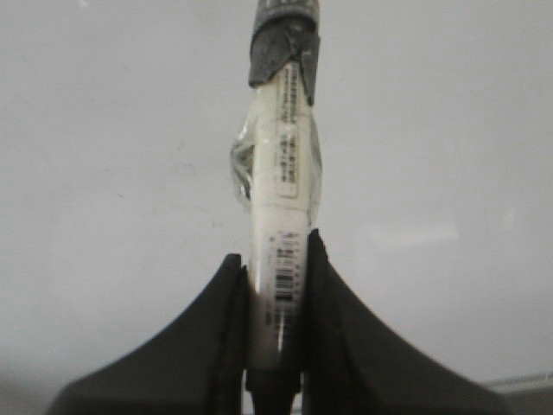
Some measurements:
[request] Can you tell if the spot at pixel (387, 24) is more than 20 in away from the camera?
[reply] No
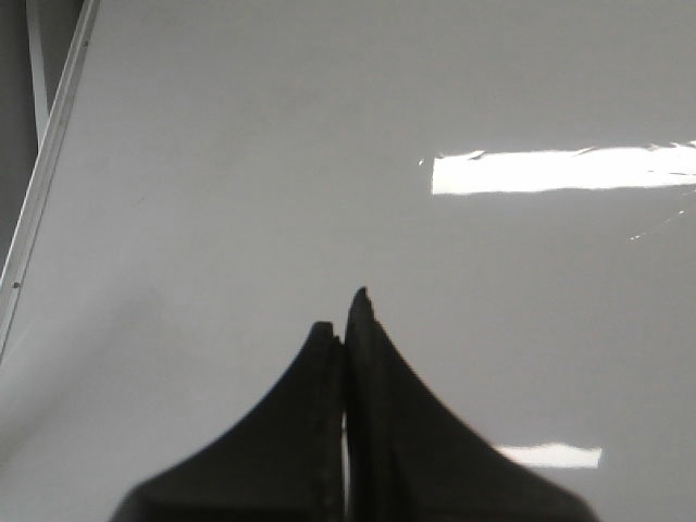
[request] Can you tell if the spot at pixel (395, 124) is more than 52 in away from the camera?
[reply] No
